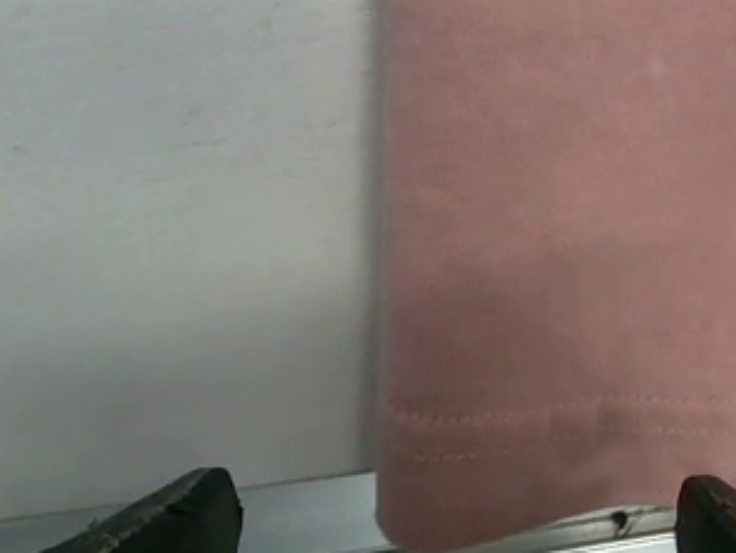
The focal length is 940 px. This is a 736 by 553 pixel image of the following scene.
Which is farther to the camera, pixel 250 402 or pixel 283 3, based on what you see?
pixel 250 402

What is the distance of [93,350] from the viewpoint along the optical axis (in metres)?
0.157

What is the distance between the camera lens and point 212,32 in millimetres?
141

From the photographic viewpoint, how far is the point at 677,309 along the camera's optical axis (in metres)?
0.157

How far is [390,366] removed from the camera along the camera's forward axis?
0.151 meters

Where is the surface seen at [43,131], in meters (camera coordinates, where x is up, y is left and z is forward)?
(0.020, 0.046, 0.145)

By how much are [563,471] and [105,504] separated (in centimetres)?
8.1

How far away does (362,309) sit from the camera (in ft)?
0.515

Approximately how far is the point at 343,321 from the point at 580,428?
44mm

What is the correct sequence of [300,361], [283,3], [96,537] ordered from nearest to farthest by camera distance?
[96,537]
[283,3]
[300,361]

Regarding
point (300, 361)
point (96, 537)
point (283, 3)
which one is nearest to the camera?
point (96, 537)

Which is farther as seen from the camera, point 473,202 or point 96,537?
point 473,202

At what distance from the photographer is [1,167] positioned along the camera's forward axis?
146mm

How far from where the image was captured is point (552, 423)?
155mm

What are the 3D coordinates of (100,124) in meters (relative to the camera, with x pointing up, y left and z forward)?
(0.022, 0.038, 0.145)

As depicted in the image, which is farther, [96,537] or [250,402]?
[250,402]

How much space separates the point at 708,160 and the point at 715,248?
0.050 ft

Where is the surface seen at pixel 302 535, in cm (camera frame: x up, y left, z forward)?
(-5.0, 1.3, 18.0)

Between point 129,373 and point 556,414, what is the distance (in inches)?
2.82

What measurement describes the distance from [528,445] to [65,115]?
87 millimetres

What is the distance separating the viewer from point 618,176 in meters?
0.150

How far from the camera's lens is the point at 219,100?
0.144 meters

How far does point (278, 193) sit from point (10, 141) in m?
0.039
